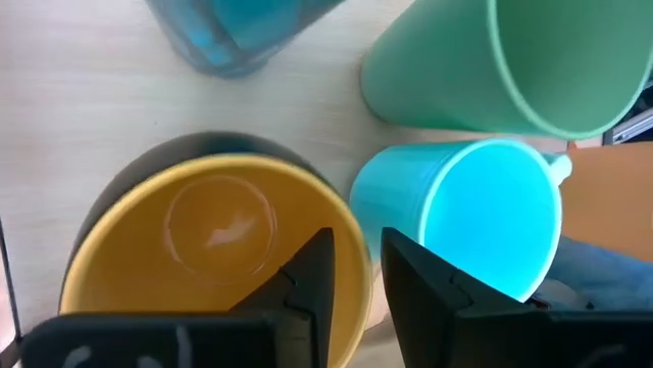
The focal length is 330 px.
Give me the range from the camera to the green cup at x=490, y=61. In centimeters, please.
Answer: 10.4
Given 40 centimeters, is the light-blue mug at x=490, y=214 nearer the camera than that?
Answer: yes
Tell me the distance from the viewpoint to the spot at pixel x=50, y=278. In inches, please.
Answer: 6.5
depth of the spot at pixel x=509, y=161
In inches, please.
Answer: 6.4
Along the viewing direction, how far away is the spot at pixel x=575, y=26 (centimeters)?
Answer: 15.1
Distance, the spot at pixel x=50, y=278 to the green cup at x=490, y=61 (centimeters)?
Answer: 21.8
